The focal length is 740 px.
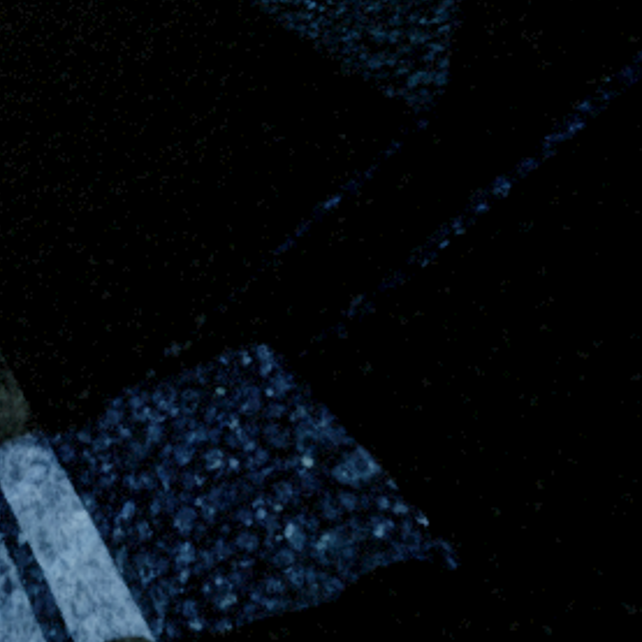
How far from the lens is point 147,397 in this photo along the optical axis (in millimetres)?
1976

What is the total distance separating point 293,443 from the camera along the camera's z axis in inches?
70.0

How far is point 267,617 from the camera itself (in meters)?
1.60

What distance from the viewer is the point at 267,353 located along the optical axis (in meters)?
1.92

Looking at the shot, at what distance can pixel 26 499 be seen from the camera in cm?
195

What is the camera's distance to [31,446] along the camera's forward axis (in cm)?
203

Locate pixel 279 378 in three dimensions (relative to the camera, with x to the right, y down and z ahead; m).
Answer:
(-0.12, 0.15, 1.87)

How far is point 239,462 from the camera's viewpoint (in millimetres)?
1800

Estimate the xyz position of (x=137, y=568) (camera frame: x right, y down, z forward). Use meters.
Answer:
(-0.46, 0.62, 1.75)

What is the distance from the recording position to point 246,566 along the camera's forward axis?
1.67 meters

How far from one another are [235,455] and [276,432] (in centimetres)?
12

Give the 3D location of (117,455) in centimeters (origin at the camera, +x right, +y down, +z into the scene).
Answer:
(-56, 37, 192)

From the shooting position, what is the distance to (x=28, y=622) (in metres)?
1.77
